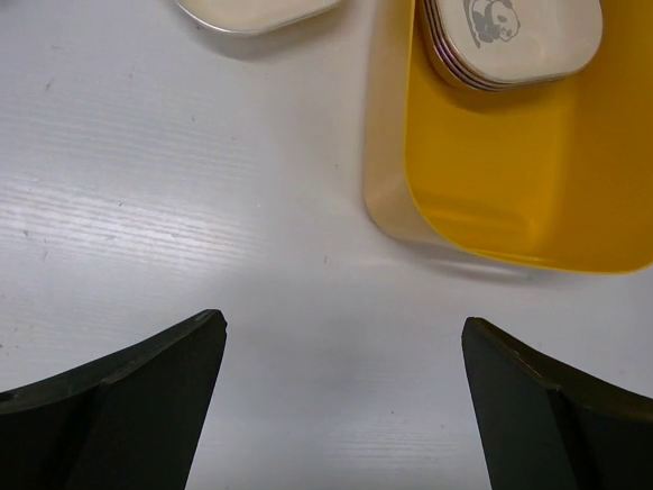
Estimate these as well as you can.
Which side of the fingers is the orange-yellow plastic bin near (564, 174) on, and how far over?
Taken left-right from the claw, the orange-yellow plastic bin is located 186 mm to the right.
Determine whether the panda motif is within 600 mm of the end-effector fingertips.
yep
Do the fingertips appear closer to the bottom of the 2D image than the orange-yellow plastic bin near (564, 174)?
Yep.
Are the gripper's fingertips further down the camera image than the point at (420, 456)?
Nope.
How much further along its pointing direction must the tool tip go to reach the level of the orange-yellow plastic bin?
The orange-yellow plastic bin lies ahead of the gripper tips, along the gripper axis, by 233 mm.
